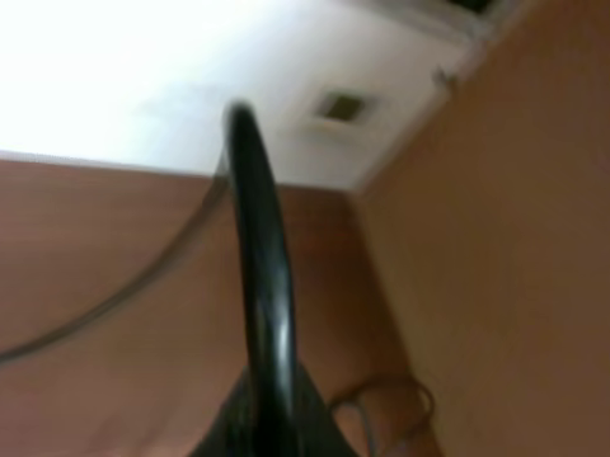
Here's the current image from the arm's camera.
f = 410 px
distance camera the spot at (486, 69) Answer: 26.6 inches
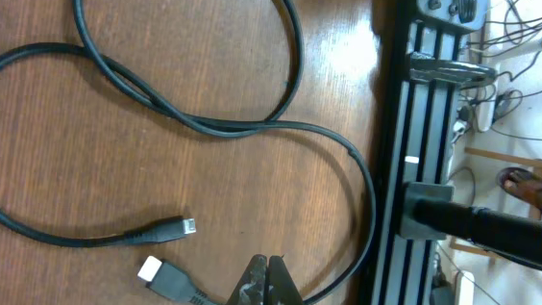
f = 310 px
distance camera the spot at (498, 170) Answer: 54.3 inches
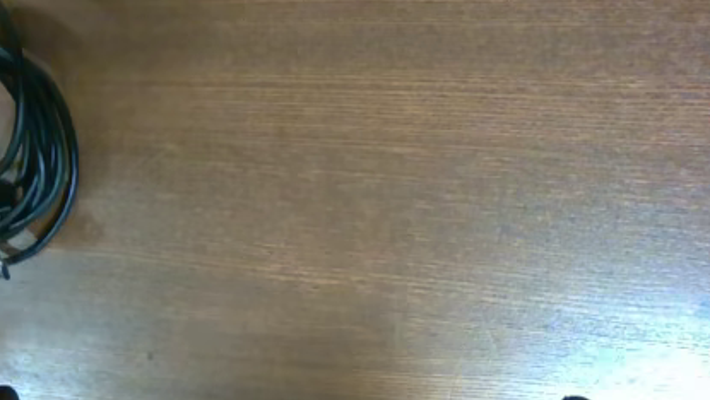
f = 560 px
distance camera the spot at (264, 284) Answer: 12.5 inches
